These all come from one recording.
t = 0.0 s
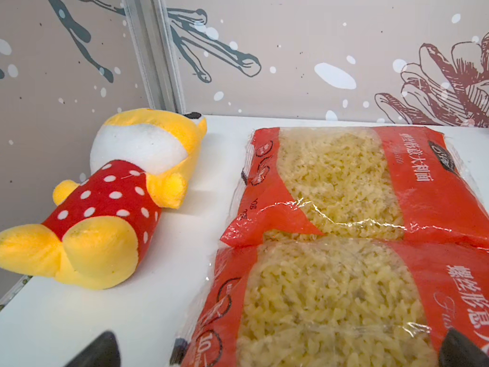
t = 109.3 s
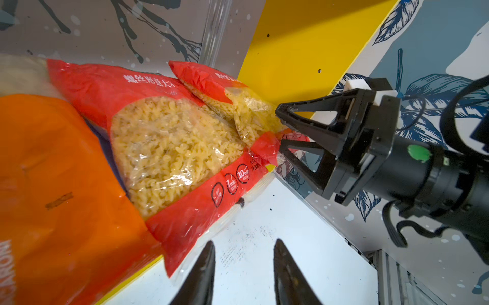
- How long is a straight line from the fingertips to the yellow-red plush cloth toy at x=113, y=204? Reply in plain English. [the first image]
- Straight-line range from the fingertips to the yellow-red plush cloth toy at x=113, y=204: 18.7 centimetres.
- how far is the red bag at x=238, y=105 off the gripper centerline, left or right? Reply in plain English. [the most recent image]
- Centering the tool tip on the red bag at x=238, y=105 calls for a sideways translation of 0.4 centimetres left.
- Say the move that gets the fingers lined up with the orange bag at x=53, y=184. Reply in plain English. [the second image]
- The alignment correction needed for the orange bag at x=53, y=184 in the gripper's own frame is 12.3 centimetres left and 1.8 centimetres up.
